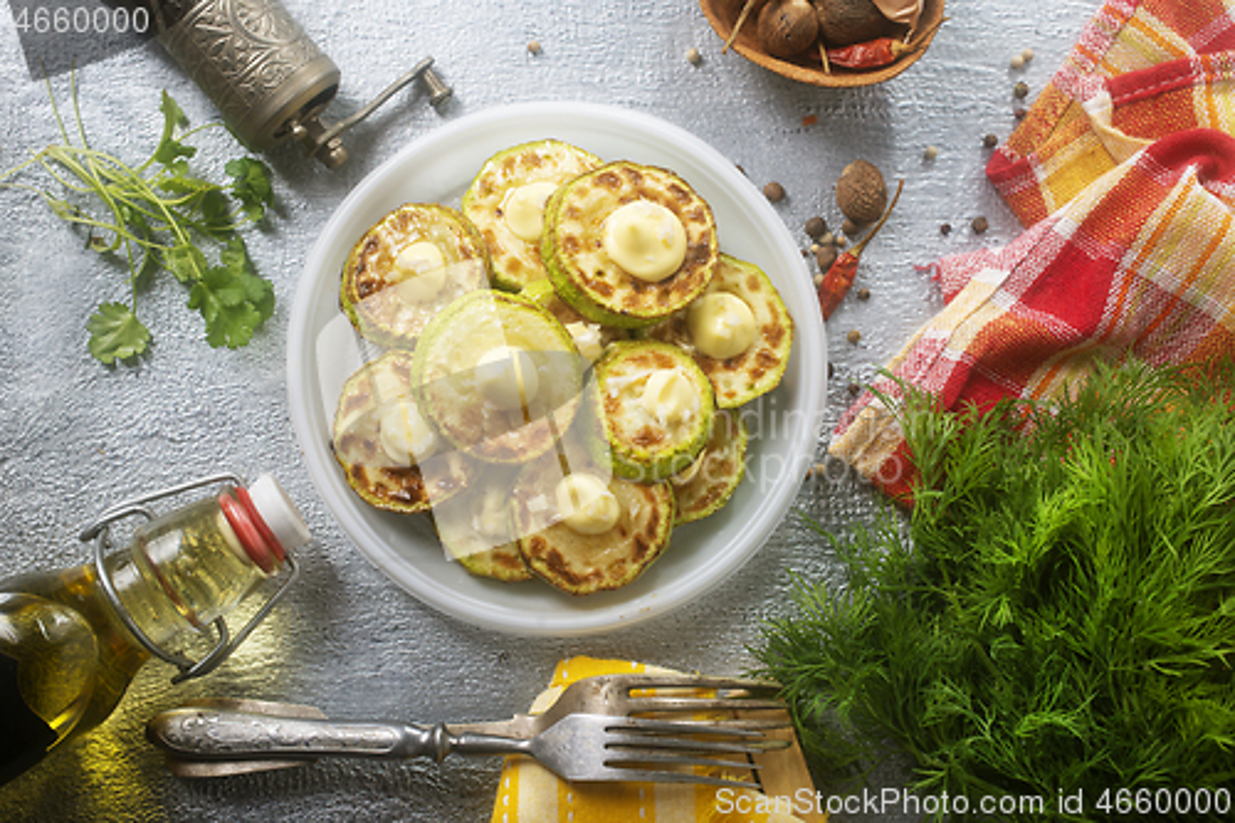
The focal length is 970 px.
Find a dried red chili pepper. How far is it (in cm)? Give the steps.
Pixel: (848, 265)
Endpoints: (821, 312), (902, 181)
Apparent size = sqrt((902 - 821)**2 + (312 - 181)**2) = 154 px
Physical size ~ 5.5 cm
Distance = focal length * physical size / apparent size = 970 * 5.5 / 154 = 34.6 cm
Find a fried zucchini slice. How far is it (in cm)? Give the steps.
Pixel: (596, 245)
Endpoints: (542, 240), (717, 248)
Apparent size = sqrt((717 - 542)**2 + (248 - 240)**2) = 175 px
Physical size ~ 5.4 cm
Distance = focal length * physical size / apparent size = 970 * 5.4 / 175 = 29.9 cm
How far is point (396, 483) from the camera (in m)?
0.307
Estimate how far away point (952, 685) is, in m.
0.298
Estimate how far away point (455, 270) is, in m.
0.302
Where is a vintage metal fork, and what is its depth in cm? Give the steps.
Pixel: (403, 742)
Endpoints: (146, 732), (764, 747)
Apparent size = sqrt((764 - 146)**2 + (747 - 732)**2) = 618 px
Physical size ~ 19.2 cm
Distance = focal length * physical size / apparent size = 970 * 19.2 / 618 = 30.1 cm
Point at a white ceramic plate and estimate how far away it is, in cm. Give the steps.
Pixel: (766, 421)
Endpoints: (351, 194), (771, 569)
Apparent size = sqrt((771 - 351)**2 + (569 - 194)**2) = 563 px
Physical size ~ 18.8 cm
Distance = focal length * physical size / apparent size = 970 * 18.8 / 563 = 32.4 cm
